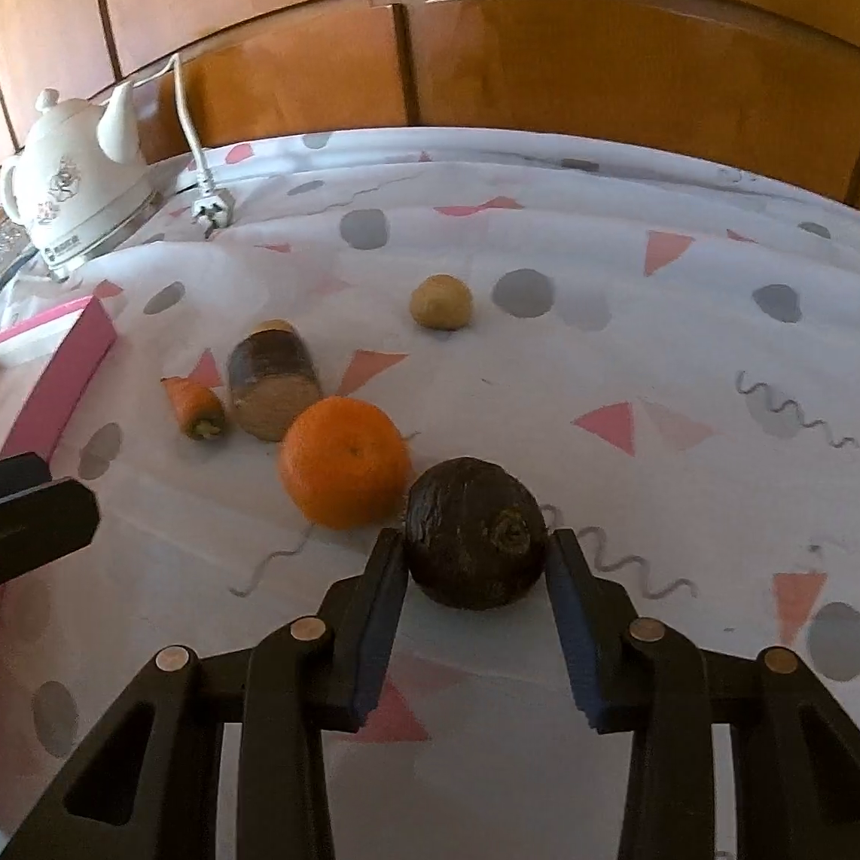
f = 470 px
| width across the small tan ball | 28 mm |
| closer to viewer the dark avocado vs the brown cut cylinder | The dark avocado |
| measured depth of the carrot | 155 mm |
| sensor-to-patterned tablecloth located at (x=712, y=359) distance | 187 mm |
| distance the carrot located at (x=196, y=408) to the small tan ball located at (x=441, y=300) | 110 mm |
